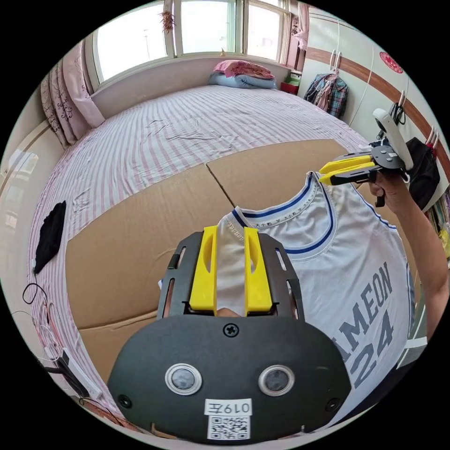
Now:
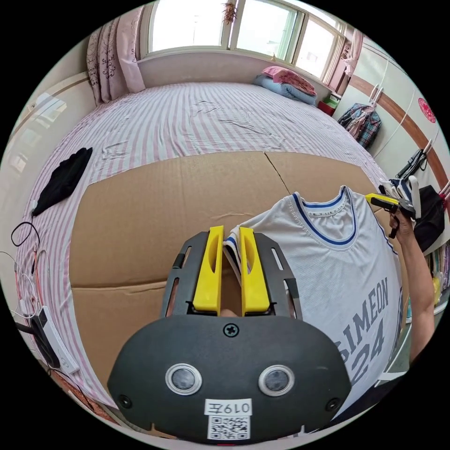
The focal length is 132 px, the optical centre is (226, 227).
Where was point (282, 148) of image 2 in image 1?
[233, 149]
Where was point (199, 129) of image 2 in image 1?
[147, 156]
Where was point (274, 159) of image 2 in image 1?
[217, 168]
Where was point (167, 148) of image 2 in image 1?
[119, 189]
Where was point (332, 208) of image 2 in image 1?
[295, 207]
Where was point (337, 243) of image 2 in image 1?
[305, 250]
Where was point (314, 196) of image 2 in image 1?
[269, 199]
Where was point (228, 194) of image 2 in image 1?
[166, 229]
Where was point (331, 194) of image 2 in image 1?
[294, 188]
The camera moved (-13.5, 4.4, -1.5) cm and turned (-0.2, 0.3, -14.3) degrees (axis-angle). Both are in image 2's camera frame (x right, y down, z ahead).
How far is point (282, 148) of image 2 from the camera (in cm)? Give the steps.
In image 1: (233, 149)
Lens distortion: too large to triangulate
Depth ≈ 46.6 cm
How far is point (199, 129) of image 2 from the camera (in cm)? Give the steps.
In image 1: (147, 156)
Lens distortion: too large to triangulate
Depth ≈ 45.8 cm
